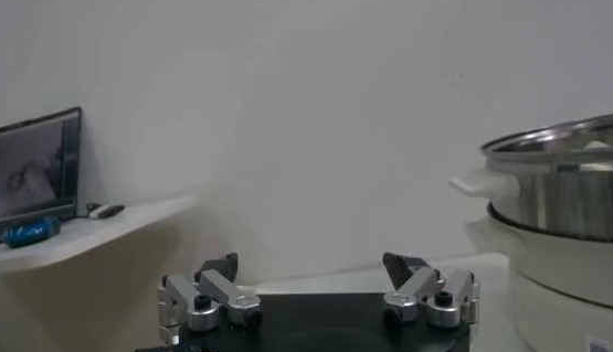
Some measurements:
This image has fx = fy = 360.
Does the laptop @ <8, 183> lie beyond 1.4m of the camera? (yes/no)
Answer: No
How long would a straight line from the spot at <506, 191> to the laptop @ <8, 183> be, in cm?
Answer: 93.8cm
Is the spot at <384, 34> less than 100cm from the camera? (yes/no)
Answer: Yes
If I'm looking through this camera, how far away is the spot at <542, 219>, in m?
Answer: 0.320m
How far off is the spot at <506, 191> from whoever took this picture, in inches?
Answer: 13.5in
